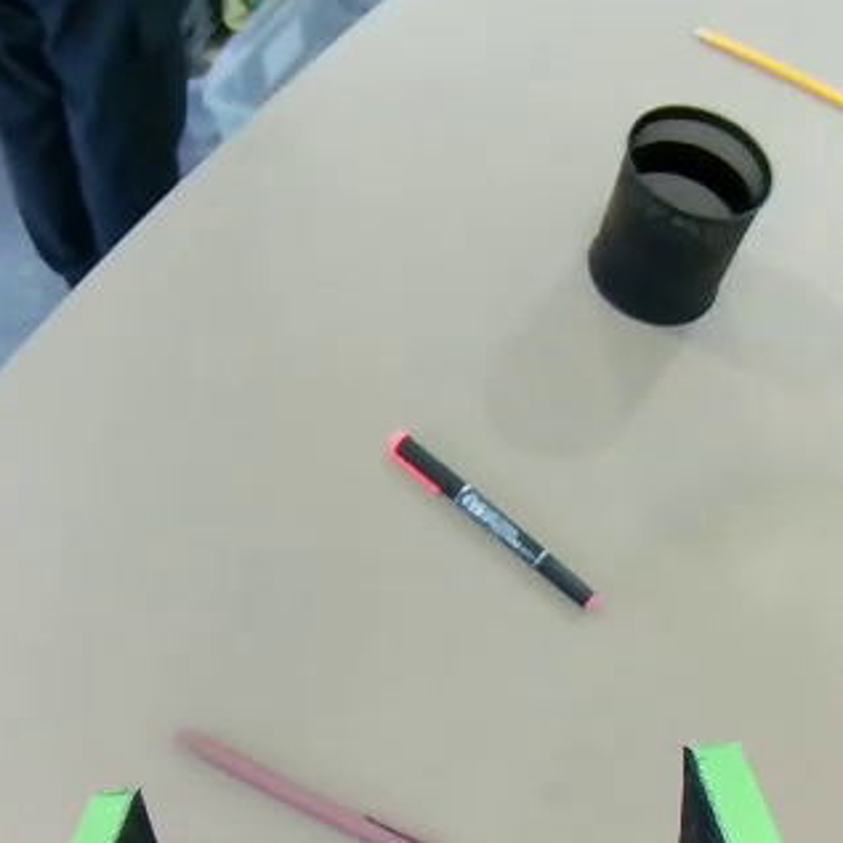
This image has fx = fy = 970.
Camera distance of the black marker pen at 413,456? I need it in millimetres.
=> Around 502 mm.
